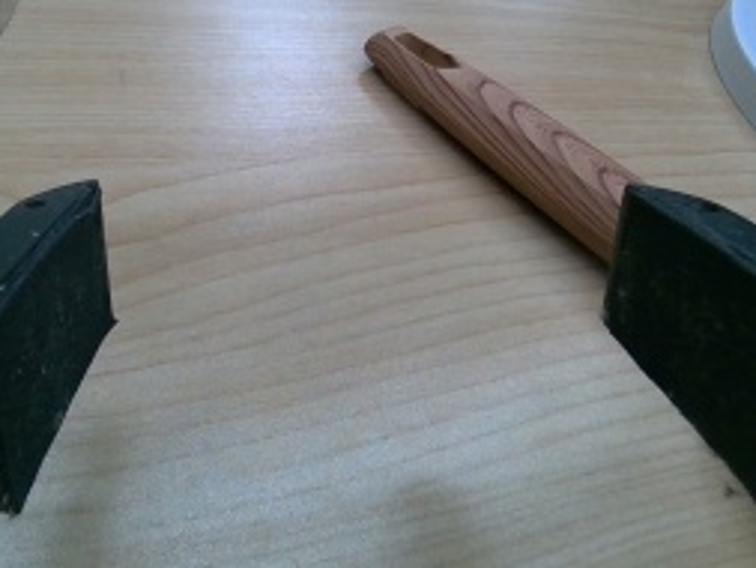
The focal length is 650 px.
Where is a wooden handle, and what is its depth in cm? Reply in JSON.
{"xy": [554, 168], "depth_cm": 16.0}
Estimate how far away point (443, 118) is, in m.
0.181
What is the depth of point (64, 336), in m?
0.082
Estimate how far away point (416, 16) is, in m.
0.230
